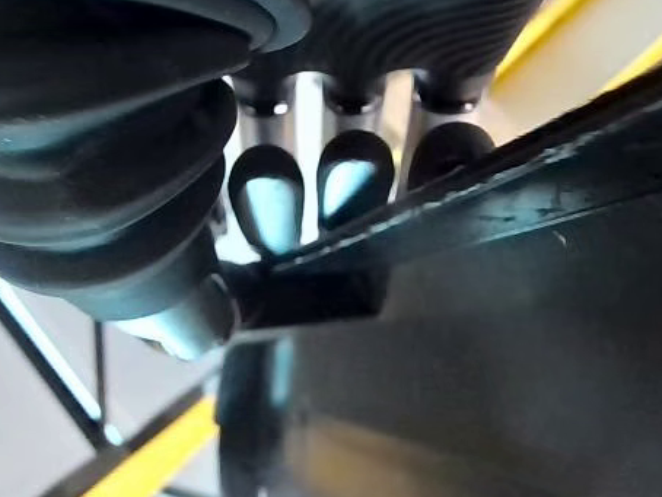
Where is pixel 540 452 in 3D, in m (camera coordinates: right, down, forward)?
(0.036, 0.035, 0.080)

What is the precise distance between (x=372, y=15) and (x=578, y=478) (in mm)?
83

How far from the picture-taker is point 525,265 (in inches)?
3.00

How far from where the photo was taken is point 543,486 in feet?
0.266

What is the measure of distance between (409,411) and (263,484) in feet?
0.187

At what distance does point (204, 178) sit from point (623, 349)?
0.066m

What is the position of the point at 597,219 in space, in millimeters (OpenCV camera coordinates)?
(38, -4, 68)

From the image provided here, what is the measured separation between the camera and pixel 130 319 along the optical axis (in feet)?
0.230

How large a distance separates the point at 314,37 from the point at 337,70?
0.012 m

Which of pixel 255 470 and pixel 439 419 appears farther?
pixel 255 470

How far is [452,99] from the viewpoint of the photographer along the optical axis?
0.103m

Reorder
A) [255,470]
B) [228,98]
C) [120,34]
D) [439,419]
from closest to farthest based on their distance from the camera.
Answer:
[120,34] → [228,98] → [439,419] → [255,470]

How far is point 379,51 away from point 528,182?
1.59 inches

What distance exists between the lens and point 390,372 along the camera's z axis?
0.333 feet

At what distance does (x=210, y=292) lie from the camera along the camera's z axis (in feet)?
0.259

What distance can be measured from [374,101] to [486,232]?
4.8cm

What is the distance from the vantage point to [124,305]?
6.5 cm

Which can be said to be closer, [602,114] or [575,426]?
[602,114]

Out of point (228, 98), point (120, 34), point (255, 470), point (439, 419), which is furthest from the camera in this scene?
point (255, 470)

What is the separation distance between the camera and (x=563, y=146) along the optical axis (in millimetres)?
57

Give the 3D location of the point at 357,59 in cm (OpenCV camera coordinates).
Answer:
(0.5, -3.8, 8.9)

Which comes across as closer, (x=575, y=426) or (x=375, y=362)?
(x=575, y=426)

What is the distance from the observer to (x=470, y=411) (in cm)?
8.8
